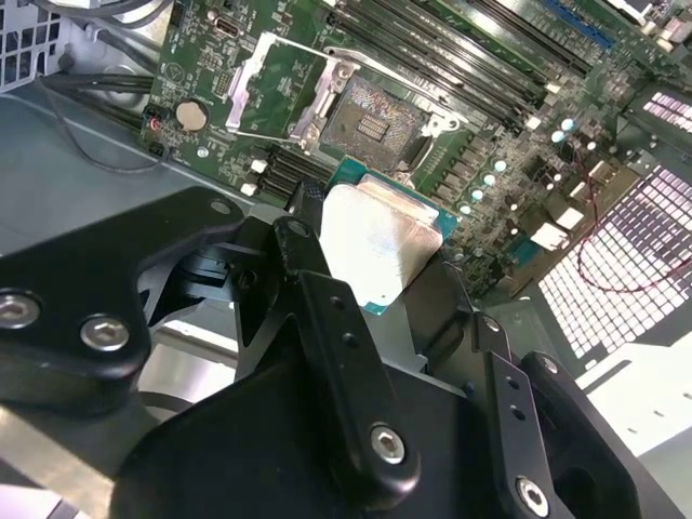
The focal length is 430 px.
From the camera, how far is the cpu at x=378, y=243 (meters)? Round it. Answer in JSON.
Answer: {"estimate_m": 0.14}
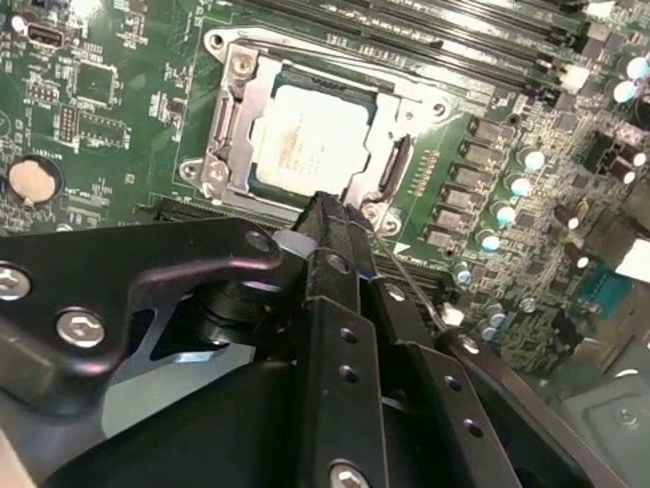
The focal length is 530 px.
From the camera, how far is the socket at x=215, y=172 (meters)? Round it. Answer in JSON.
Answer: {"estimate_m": 0.23}
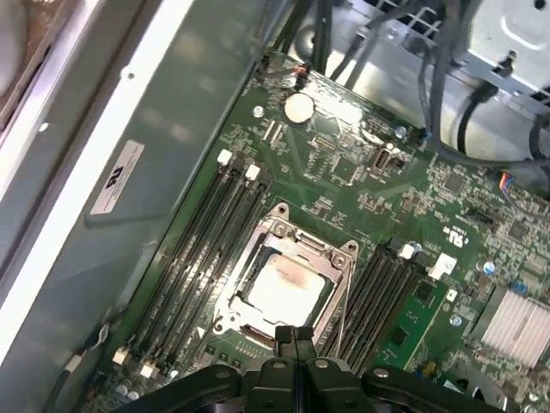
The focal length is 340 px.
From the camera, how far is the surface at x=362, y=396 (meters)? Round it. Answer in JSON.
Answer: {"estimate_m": 0.09}
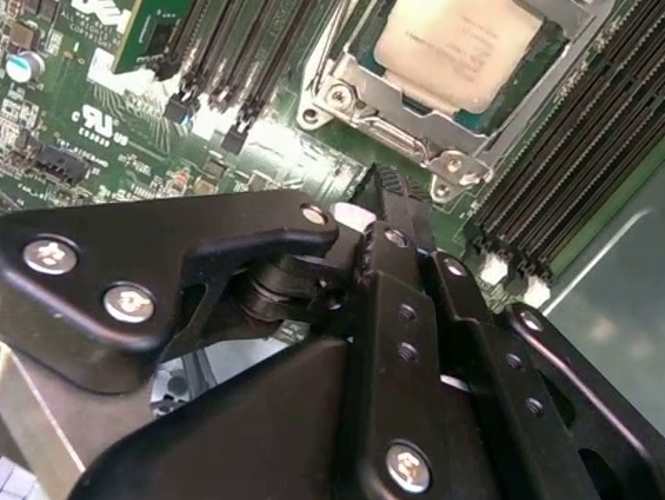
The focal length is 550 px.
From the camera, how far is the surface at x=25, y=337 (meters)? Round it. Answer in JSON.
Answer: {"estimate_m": 0.07}
